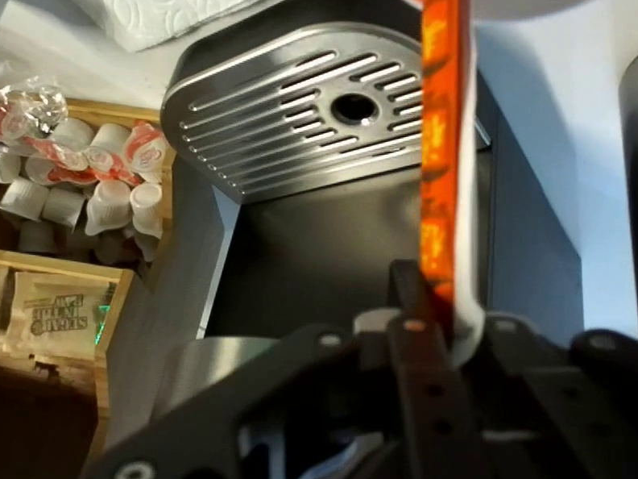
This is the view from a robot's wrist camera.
Query: So how far away from us is point (x=637, y=464) in this picture?
A) 0.131 metres
B) 0.079 metres
Result: B
Query: Tell me the distance from the viewpoint to point (x=272, y=302).
A) 0.404 metres
B) 1.065 metres
C) 0.656 metres
Result: A
Query: For this image, determine the depth of point (x=67, y=111).
A) 0.636 metres
B) 0.436 metres
Result: B
Query: Find the distance between the orange stick @ (x=442, y=107) and the camera.
A) 0.096 metres
B) 0.152 metres
Result: B
Query: Point (x=602, y=439) — depth?
A) 0.086 metres
B) 0.040 metres
Result: A
